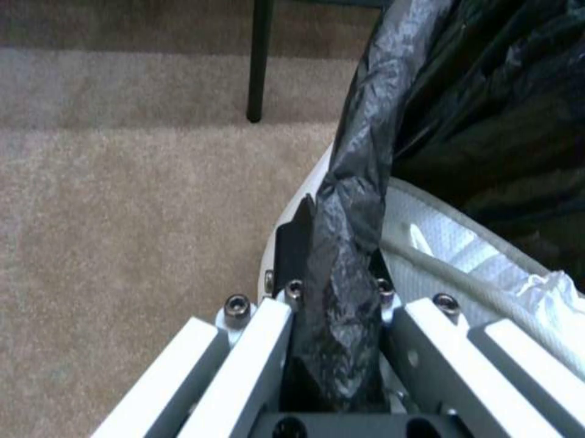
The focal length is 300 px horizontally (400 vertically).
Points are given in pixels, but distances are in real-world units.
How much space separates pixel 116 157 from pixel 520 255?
0.483m

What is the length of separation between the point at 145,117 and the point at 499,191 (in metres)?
0.473

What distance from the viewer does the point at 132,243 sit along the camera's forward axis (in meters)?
0.401

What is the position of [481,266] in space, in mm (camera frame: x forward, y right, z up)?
(185, 118, -23)

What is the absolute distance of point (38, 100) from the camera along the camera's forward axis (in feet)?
1.461

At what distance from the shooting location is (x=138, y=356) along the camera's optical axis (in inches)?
14.01

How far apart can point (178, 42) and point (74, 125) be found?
0.205 metres

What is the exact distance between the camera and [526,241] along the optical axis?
189 mm

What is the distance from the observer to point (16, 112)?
0.432 m

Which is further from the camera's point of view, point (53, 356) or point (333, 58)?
point (333, 58)

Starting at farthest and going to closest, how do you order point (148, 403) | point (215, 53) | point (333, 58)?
point (333, 58), point (215, 53), point (148, 403)

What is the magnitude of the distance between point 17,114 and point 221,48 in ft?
1.050

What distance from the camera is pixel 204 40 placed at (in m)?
0.555

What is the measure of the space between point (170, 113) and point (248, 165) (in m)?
0.143

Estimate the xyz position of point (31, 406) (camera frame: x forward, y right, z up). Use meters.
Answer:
(0.319, -0.280, -0.154)

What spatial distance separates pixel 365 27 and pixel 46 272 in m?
0.673

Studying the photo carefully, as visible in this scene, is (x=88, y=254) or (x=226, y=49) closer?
(x=88, y=254)

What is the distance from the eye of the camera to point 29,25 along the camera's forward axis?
0.489 m

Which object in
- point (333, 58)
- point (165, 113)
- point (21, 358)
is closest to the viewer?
point (21, 358)

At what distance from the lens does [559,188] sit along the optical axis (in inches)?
7.00

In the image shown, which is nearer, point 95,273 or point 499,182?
point 499,182

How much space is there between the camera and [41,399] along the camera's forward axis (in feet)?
1.061

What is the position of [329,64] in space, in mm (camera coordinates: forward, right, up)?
(602, 78, 231)
